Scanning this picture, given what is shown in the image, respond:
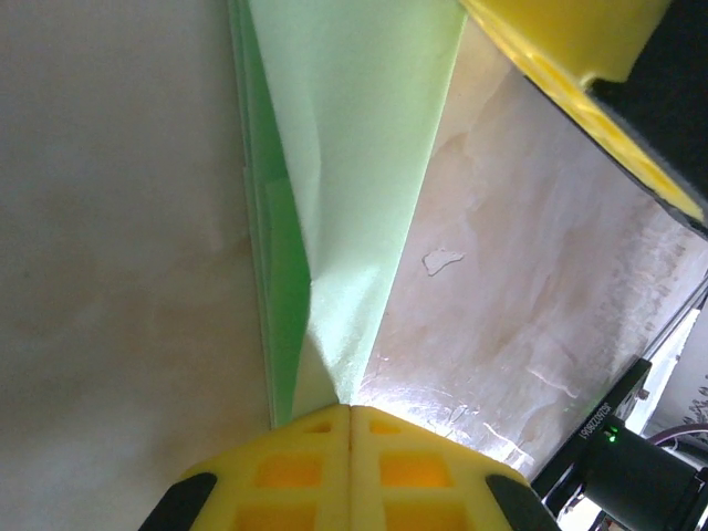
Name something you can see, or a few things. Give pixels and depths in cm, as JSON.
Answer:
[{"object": "paper", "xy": [343, 166], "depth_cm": 7.5}]

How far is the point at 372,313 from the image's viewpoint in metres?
0.094

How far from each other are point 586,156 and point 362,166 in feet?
0.336

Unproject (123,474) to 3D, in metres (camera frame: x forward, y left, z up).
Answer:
(0.072, 0.037, -0.034)

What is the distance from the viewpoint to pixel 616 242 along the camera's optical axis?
0.661 ft

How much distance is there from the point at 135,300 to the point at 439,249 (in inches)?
2.78

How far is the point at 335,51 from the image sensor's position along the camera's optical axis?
0.216 feet

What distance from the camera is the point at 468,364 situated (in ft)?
0.476

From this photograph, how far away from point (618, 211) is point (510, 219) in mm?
94

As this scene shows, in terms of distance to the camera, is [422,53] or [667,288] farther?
[667,288]

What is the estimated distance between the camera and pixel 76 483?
6.7 centimetres

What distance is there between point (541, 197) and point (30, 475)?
13.7 centimetres

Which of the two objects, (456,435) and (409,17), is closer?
(409,17)

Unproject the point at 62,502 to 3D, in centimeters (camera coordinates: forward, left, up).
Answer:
(6.7, 4.4, -3.6)

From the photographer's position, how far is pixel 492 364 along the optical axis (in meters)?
0.159

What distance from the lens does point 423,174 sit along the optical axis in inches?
3.52

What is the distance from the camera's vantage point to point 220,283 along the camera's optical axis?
7.0 centimetres

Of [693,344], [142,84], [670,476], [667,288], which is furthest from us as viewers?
[693,344]
